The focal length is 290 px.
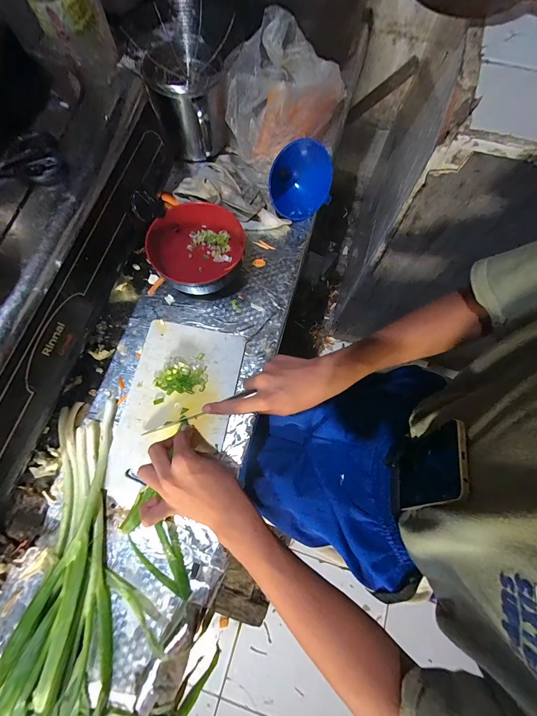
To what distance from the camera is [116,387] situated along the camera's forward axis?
1.422ft

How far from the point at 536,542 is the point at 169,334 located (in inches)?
17.23

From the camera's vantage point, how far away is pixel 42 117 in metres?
0.348

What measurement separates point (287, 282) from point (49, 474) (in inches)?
17.42

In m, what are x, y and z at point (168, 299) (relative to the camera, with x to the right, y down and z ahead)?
(-0.161, -0.095, 0.472)

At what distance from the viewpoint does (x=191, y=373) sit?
0.422m

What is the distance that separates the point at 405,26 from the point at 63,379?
1130 mm

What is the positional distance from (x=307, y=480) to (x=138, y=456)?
24.2 centimetres

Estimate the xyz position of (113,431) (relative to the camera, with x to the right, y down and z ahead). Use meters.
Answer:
(-0.218, 0.103, 0.411)

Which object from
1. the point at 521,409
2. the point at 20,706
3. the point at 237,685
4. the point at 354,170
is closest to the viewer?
the point at 521,409

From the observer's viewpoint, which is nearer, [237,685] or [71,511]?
[71,511]

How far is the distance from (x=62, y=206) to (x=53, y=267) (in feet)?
0.235

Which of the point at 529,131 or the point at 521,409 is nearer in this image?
the point at 521,409

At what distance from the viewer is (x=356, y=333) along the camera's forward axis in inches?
38.61

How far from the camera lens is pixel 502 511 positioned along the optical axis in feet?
0.666

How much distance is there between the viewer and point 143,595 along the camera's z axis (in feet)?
1.187

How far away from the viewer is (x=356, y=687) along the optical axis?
255mm

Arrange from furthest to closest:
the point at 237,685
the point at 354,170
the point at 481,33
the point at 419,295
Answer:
1. the point at 354,170
2. the point at 237,685
3. the point at 419,295
4. the point at 481,33

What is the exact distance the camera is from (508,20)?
0.407 m

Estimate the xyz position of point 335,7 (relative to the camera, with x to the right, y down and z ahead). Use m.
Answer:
(0.132, -0.696, 0.581)

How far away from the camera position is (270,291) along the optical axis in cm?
48.4

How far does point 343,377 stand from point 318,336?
0.745 meters

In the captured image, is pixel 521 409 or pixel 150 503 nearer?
pixel 521 409
